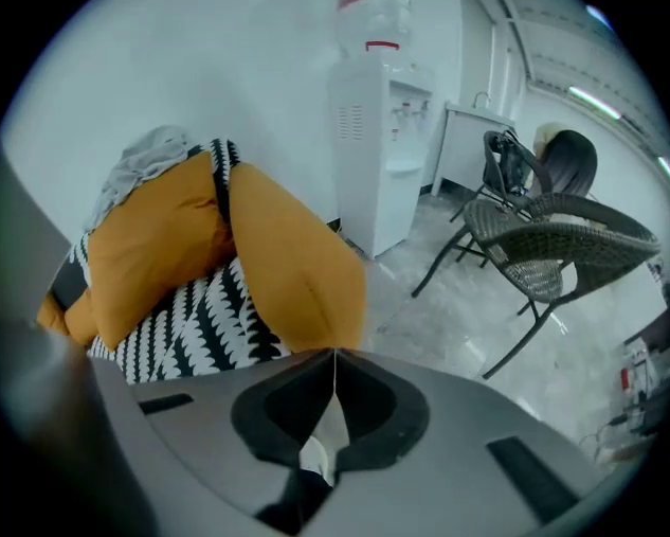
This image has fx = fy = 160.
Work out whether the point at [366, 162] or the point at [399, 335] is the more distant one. point at [399, 335]
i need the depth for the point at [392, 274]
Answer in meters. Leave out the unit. 0.767
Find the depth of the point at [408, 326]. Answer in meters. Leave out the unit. 0.609
